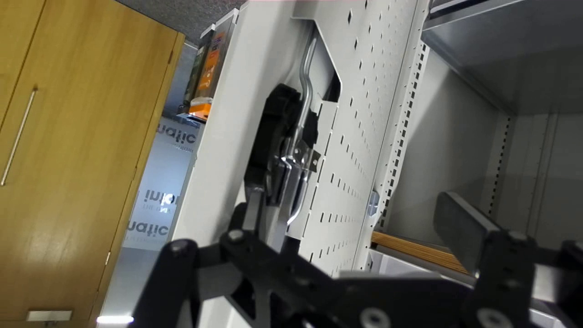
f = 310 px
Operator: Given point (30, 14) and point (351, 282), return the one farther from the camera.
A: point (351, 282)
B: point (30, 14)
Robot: B
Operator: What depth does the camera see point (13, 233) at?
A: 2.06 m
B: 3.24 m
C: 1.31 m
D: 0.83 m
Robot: A
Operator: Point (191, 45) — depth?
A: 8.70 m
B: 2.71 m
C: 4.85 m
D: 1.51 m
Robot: B
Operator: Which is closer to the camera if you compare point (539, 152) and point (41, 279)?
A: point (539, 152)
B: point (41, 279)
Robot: A
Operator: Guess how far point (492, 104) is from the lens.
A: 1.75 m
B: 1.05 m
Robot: B
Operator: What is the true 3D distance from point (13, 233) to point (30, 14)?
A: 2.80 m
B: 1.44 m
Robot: B
